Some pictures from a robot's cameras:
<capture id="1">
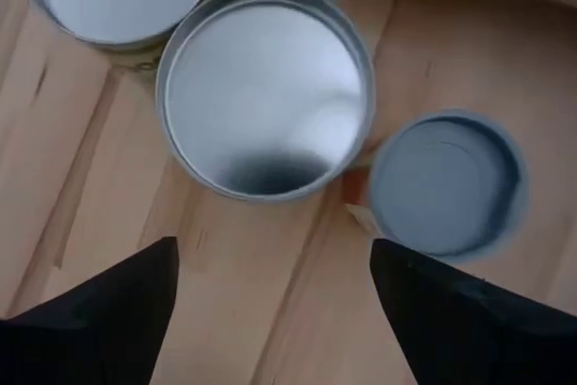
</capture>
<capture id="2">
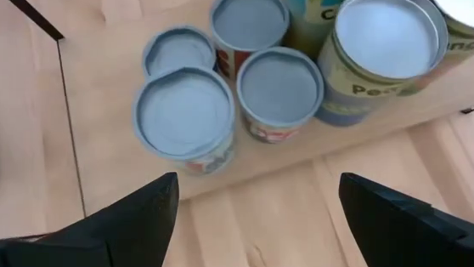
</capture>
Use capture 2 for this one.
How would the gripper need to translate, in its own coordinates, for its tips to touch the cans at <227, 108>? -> Left 0.7 inches / up 0.4 inches / forward 3.1 inches
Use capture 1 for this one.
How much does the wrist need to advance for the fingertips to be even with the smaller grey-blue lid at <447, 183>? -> 1.6 inches
